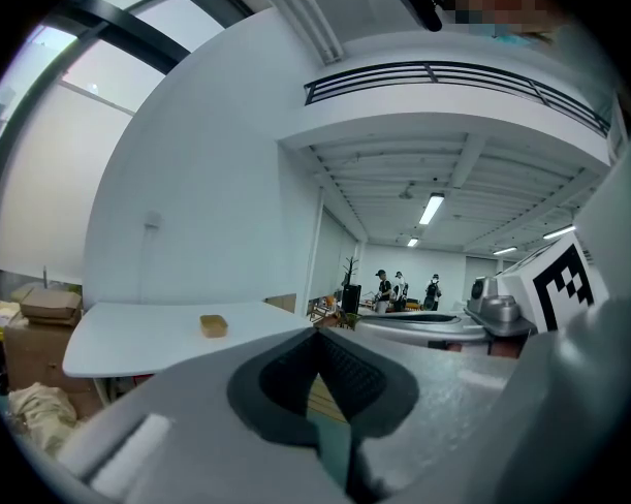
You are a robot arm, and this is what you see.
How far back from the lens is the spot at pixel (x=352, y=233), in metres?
Roughly 4.22 metres.

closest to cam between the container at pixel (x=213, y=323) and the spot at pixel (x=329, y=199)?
The closer one is the container at pixel (x=213, y=323).

